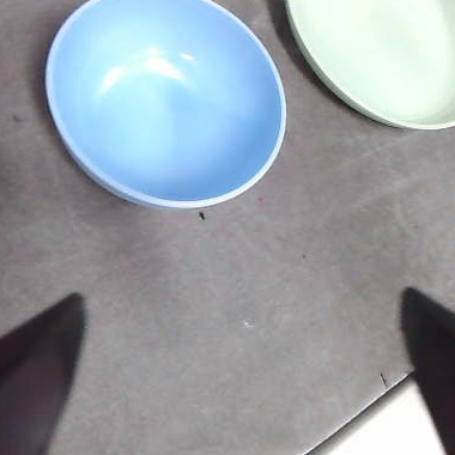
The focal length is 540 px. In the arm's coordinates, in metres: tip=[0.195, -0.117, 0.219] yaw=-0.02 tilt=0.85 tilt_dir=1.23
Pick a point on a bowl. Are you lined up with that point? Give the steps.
Bowl: pixel (165, 91)
Going straight down, the gripper lands at: (124, 378)
Gap right in the picture ~ 0.009 m
Gap up in the picture ~ 0.174 m
Picture right, in the arm's axes = (cos(yaw), sin(yaw)) = (cos(-0.02), sin(-0.02)) = (1.000, -0.020)
Picture up, in the arm's axes = (-sin(yaw), cos(yaw)) = (0.020, 1.000)
Move = gap right * picture right + gap up * picture up = 0.009 * (1.000, -0.020) + 0.174 * (0.020, 1.000) = (0.012, 0.174) m
New position = tip + move = (0.195, -0.117) + (0.012, 0.174) = (0.207, 0.057) m
Distance to move = sqrt(0.012**2 + 0.174**2) = 0.174 m
Lined up (within 0.02 m)? 0.174 >= 0.02, so no
